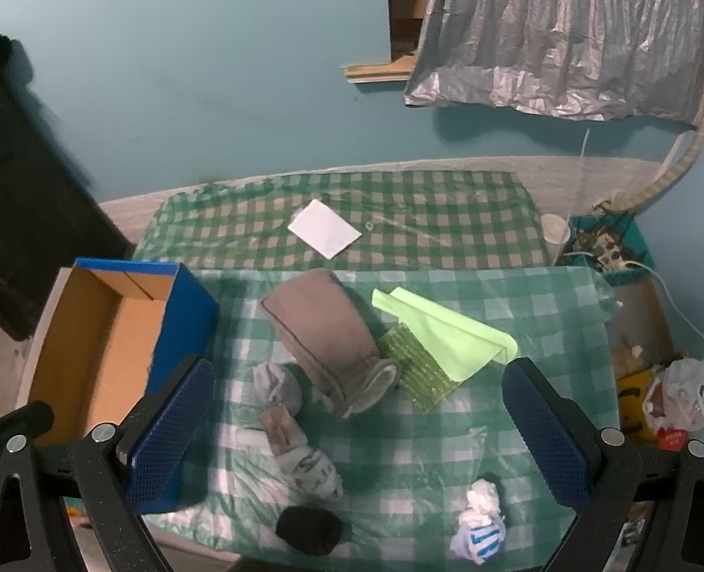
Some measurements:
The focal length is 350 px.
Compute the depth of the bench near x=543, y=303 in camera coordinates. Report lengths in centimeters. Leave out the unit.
42.4
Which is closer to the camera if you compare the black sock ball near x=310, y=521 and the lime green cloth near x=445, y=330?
black sock ball
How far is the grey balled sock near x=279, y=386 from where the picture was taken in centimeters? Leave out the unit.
36.9
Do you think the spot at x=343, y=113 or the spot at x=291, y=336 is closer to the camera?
spot at x=291, y=336
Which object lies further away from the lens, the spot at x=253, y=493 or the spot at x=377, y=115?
spot at x=377, y=115
